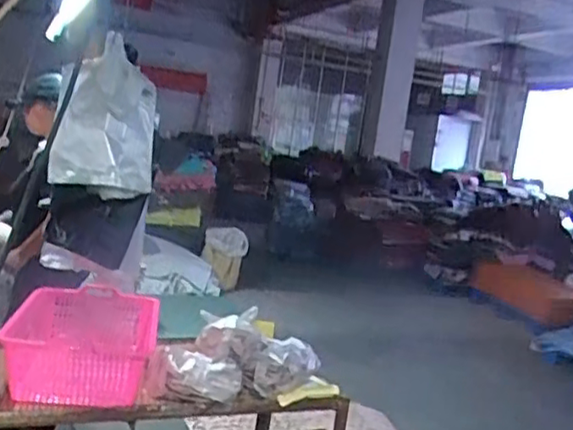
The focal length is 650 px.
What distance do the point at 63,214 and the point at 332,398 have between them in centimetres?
94.2

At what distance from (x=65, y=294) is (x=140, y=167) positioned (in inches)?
29.03

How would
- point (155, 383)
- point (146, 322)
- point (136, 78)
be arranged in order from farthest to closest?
point (146, 322), point (155, 383), point (136, 78)

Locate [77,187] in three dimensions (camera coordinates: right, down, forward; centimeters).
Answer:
(-49.8, -6.6, 153.2)

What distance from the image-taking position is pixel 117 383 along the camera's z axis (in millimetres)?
1655

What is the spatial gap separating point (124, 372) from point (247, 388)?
0.348 metres

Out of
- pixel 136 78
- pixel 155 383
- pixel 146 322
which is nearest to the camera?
pixel 136 78

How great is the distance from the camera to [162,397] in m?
1.753

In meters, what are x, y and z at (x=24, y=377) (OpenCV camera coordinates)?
(-0.656, 0.408, 1.601)

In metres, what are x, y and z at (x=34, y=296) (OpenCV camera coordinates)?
(-0.804, 0.261, 2.043)

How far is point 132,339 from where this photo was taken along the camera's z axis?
2094mm

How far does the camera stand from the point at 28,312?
6.420 ft

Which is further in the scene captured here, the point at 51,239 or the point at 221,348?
the point at 221,348

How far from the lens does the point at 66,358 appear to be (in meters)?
1.619

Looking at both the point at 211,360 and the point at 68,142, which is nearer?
the point at 68,142

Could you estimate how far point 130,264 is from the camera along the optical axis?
1671 millimetres

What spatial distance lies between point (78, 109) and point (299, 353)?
36.24 inches

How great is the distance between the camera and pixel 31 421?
1554 millimetres

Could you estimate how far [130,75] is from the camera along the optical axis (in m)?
1.529

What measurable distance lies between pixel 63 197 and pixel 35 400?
0.531 metres

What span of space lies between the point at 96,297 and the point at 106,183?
0.728 meters

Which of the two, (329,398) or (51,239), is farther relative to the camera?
(329,398)

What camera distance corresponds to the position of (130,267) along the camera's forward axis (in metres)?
1.664
